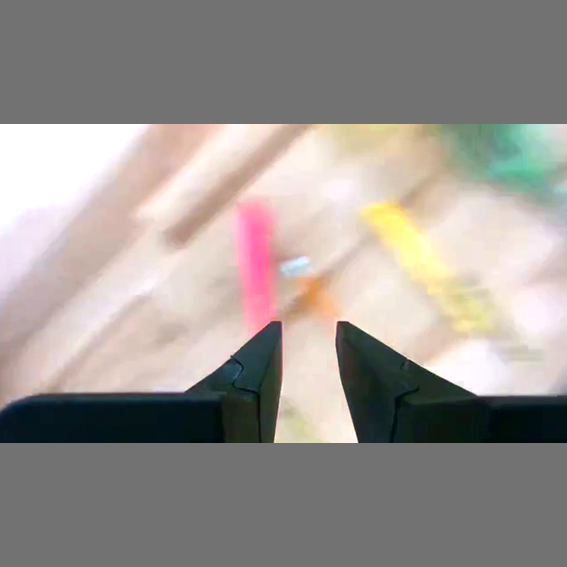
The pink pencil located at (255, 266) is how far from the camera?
23 cm
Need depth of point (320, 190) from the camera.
23 cm
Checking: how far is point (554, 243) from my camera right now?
24 cm
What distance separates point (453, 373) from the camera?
25 cm
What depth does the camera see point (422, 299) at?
24 cm
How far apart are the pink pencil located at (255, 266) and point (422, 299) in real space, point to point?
14 cm
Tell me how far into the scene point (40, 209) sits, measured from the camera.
22 cm
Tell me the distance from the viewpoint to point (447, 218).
24 cm
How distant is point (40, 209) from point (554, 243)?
41 cm
